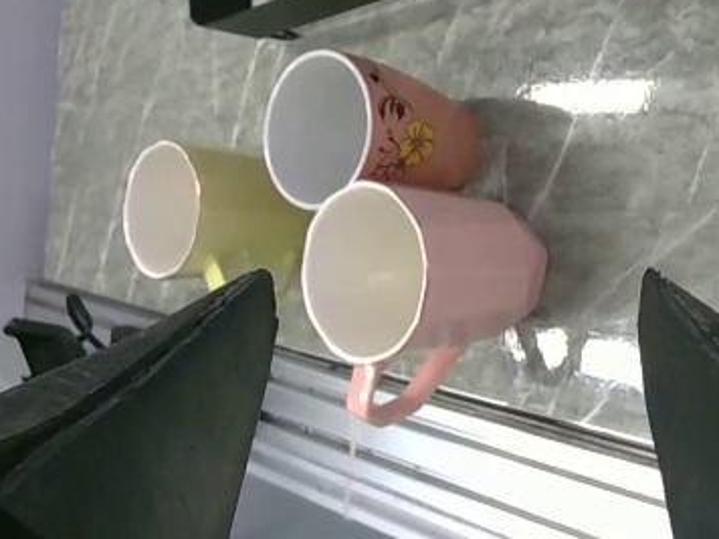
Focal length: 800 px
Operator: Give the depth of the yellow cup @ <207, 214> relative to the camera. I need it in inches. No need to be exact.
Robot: 18 inches.
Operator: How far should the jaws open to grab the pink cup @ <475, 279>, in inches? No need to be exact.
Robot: 4 inches.
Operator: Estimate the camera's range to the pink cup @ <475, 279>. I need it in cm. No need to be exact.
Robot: 36 centimeters.
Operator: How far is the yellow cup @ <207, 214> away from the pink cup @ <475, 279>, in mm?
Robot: 177 millimeters.
